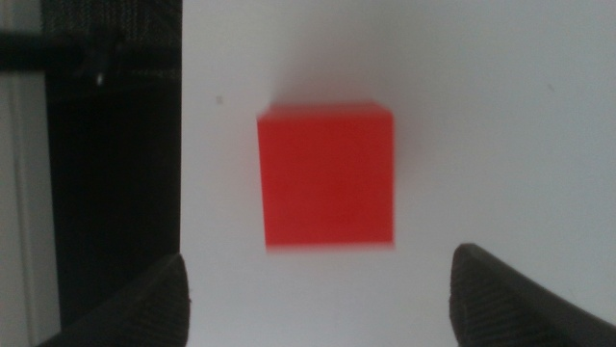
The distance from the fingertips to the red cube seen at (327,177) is 5.1 cm.
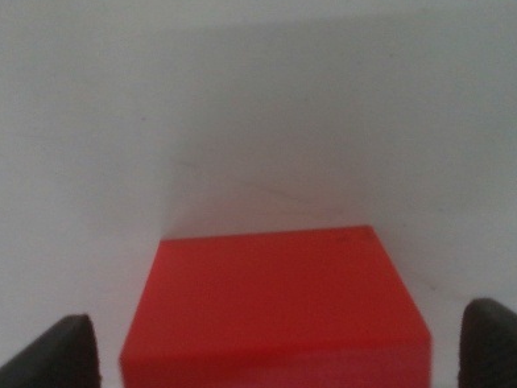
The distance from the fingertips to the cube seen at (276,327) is 1.8 cm.
